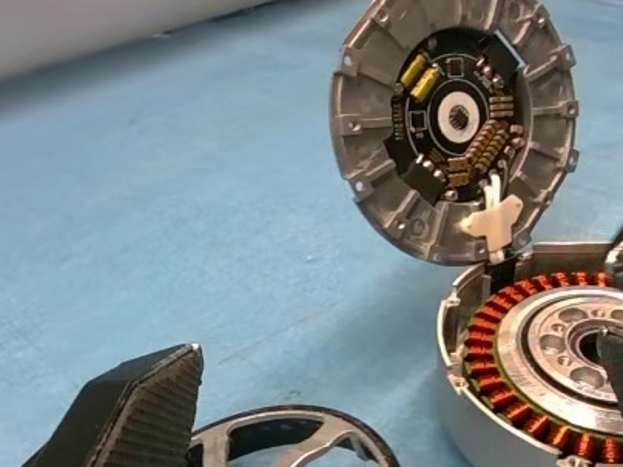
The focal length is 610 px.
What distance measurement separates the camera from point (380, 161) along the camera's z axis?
0.583ft

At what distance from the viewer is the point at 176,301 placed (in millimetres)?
247

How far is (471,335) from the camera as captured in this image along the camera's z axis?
0.576 feet

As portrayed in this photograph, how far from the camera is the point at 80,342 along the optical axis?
23.2cm

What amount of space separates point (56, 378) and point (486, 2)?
0.635 ft

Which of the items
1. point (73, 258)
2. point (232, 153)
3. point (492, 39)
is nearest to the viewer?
point (492, 39)

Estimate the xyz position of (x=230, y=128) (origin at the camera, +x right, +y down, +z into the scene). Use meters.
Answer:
(-0.051, -0.065, 0.388)

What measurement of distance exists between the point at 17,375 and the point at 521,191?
19.0 centimetres

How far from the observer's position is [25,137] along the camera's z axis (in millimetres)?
415

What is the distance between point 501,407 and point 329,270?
0.372ft

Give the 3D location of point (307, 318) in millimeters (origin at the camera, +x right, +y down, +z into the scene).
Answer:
(-1, 33, 230)

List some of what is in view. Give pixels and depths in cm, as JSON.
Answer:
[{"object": "lid", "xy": [454, 110], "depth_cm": 19.1}, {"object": "silver motor housing", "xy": [529, 432], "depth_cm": 14.3}]

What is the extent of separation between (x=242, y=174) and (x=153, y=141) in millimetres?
84

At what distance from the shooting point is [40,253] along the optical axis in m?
0.29

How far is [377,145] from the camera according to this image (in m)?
0.18

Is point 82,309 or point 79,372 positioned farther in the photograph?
point 82,309

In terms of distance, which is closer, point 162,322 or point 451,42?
point 451,42

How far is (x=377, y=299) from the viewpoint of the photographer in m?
0.23
